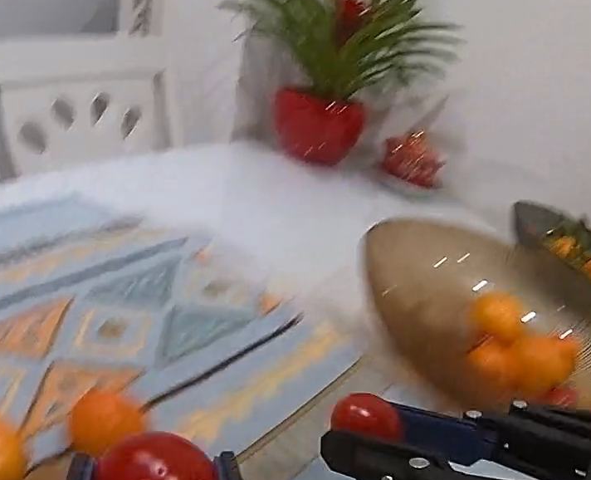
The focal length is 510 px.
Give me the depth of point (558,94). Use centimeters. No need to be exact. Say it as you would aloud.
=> seventy-three centimetres
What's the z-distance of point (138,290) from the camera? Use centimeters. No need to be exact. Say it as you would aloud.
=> thirty-seven centimetres
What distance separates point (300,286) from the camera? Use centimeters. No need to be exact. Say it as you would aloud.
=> forty-six centimetres
